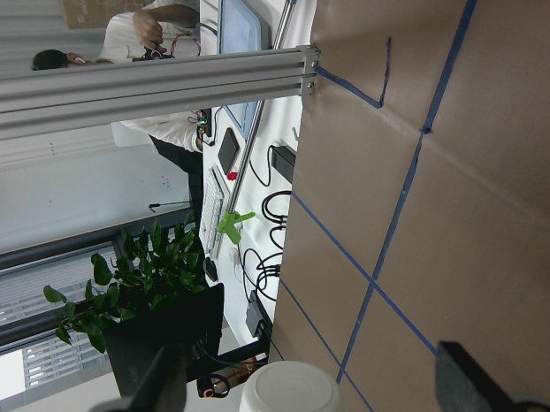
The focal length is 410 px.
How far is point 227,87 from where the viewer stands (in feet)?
1.74

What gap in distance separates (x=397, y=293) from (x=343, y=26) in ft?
1.18

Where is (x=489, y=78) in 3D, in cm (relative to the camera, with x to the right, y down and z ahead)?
(19.5, -11.6, 36.6)

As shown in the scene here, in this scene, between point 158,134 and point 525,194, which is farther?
point 158,134

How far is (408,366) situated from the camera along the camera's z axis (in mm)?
578

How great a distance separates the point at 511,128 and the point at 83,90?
0.44 m

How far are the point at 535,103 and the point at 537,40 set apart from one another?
50 millimetres

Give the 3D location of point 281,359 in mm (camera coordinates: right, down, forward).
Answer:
(17, 389, 1041)

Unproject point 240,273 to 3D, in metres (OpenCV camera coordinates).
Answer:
(-0.113, 0.225, 1.363)

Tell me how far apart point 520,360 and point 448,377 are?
1.157ft

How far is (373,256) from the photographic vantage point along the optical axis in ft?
1.92

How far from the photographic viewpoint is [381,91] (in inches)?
19.29

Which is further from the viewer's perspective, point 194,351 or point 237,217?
point 194,351

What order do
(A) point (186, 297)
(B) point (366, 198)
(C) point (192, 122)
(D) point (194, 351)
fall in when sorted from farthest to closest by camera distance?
(C) point (192, 122) → (D) point (194, 351) → (A) point (186, 297) → (B) point (366, 198)

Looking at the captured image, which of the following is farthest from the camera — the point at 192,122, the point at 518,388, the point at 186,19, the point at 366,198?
the point at 192,122

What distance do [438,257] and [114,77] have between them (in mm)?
426

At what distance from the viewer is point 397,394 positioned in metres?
0.62

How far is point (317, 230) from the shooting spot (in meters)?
0.71

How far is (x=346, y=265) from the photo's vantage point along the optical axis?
0.66 meters

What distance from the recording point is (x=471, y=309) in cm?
45.1

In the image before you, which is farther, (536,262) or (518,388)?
(518,388)

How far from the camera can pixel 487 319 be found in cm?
43.5

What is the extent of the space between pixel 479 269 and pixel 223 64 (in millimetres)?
382
